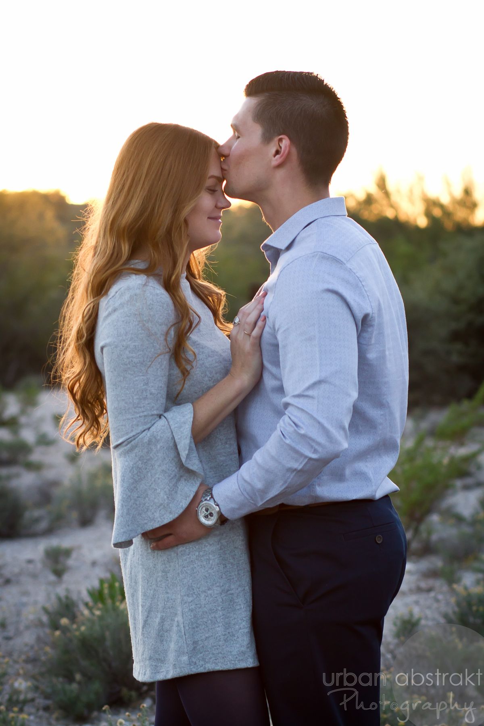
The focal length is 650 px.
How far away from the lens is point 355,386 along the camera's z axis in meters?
1.67

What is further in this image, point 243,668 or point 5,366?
point 5,366

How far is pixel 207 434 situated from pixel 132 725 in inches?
53.7

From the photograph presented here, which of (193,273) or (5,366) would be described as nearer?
(193,273)

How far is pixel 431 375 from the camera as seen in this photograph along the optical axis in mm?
13953

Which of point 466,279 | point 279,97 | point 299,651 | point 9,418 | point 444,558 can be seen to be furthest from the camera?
point 466,279

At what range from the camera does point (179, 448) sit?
1738 millimetres

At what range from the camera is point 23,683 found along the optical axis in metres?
3.93

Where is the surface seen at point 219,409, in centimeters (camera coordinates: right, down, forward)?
(-6, 13, 183)

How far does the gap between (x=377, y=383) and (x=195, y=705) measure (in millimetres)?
1019

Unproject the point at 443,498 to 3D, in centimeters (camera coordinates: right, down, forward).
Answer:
(196, 132, 636)

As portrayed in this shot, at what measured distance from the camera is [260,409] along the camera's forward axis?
1919mm

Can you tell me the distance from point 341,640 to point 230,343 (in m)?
0.90

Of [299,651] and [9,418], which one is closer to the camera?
[299,651]

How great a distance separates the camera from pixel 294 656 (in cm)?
177

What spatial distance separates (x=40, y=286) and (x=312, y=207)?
18.3 metres

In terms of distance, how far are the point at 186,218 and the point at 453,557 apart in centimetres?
460

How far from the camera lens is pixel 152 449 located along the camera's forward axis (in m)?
1.73

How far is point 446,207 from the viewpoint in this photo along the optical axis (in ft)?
70.3

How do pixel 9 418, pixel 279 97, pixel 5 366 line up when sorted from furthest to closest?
pixel 5 366 → pixel 9 418 → pixel 279 97

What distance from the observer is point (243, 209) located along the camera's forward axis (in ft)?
108

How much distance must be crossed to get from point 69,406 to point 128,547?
62 centimetres

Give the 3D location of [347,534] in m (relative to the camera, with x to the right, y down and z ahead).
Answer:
(0.29, 0.47, 1.79)
